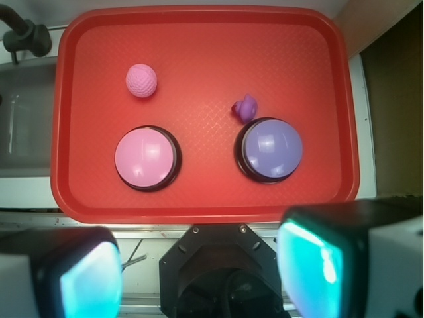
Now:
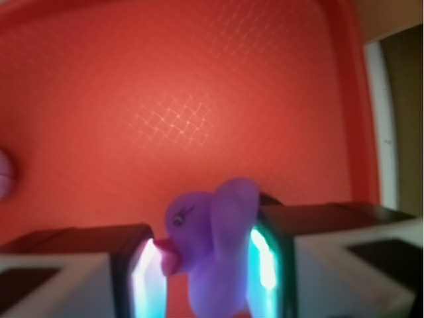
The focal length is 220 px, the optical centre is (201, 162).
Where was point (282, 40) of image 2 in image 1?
[301, 51]
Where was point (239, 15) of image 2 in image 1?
[280, 37]
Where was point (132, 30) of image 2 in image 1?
[227, 36]
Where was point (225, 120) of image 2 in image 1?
[266, 84]
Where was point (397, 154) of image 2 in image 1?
[372, 127]
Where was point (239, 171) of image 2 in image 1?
[270, 113]
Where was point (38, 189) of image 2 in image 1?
[163, 100]
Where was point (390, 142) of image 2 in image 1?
[367, 119]
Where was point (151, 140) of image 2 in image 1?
[227, 87]
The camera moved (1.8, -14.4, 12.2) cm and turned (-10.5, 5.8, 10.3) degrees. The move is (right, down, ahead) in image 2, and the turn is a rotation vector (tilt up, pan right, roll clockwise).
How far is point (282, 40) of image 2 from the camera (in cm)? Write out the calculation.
Same point in image 1: (301, 51)
Lens distortion: too large to triangulate
Depth ≈ 16.2 cm
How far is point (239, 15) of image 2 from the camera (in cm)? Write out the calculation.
Same point in image 1: (280, 37)
Lens distortion: too large to triangulate
Depth ≈ 15.7 cm
